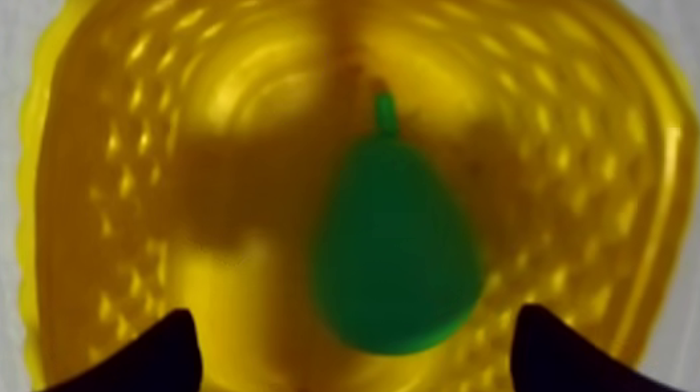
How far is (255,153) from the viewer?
19.0 cm

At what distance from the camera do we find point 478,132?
19.6cm

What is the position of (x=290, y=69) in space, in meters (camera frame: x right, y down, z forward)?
(-0.022, -0.046, 0.182)

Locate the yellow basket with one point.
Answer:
[94,157]

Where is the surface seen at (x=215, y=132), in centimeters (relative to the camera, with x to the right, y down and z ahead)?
(-5.0, -2.4, 18.6)

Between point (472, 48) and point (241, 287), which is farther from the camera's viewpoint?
point (241, 287)

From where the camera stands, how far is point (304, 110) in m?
0.187

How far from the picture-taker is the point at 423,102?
0.192 meters

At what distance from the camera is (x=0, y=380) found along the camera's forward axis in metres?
0.223

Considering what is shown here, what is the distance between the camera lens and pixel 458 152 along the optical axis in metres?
0.198

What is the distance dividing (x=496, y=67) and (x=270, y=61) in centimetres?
8.1

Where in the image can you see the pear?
(393,243)

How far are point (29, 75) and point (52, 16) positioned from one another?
0.089ft

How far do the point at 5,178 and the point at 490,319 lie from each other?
0.228m

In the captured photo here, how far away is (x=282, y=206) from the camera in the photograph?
0.641 feet

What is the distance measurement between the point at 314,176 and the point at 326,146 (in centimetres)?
1.2

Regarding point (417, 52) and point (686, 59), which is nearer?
point (417, 52)

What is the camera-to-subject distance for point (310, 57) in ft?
0.592

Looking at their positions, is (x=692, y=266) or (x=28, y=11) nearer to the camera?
(x=28, y=11)
